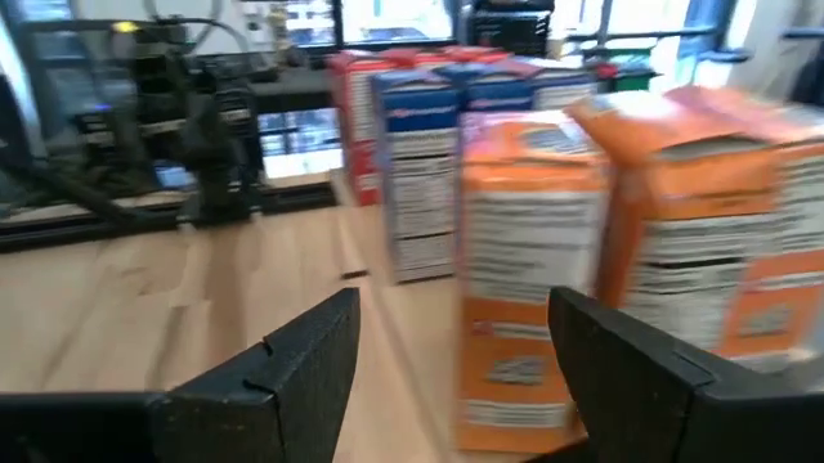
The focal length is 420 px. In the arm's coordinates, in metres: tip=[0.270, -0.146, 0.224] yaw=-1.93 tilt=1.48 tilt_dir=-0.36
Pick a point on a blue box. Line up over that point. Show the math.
Blue box: at (496, 90)
Spot straight below the gripper: below the picture
Gap right in the picture ≈ 0.032 m
Gap up in the picture ≈ 0.154 m
Picture right, in the arm's axes = (cos(yaw), sin(yaw)) = (cos(-1.93), sin(-1.93)) = (-0.352, -0.936)
Picture up, in the arm's axes = (-sin(yaw), cos(yaw)) = (0.936, -0.352)
Move = gap right × picture right + gap up × picture up = 0.032 × (-0.352, -0.936) + 0.154 × (0.936, -0.352) = (0.133, -0.084) m
Goal = tip + move = (0.270, -0.146) + (0.133, -0.084) = (0.403, -0.230) m
Distance to move = √(0.133² + (-0.084)²) = 0.157 m
Already lined up (within 0.02 m)? 0.157 ≥ 0.02, so no
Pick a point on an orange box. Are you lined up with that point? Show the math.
Orange box: at (688, 238)
Spot straight below the gripper: below the picture
Gap right in the picture ≈ 0.066 m
Gap up in the picture ≈ 0.016 m
Picture right, in the arm's axes = (cos(yaw), sin(yaw)) = (cos(-1.93), sin(-1.93)) = (-0.352, -0.936)
Picture up, in the arm's axes = (-sin(yaw), cos(yaw)) = (0.936, -0.352)
Move = gap right × picture right + gap up × picture up = 0.066 × (-0.352, -0.936) + 0.016 × (0.936, -0.352) = (-0.008, -0.067) m
Goal = tip + move = (0.270, -0.146) + (-0.008, -0.067) = (0.262, -0.213) m
Distance to move = √((-0.008)² + (-0.067)²) = 0.067 m
Lined up (within 0.02 m)? 0.067 ≥ 0.02, so no
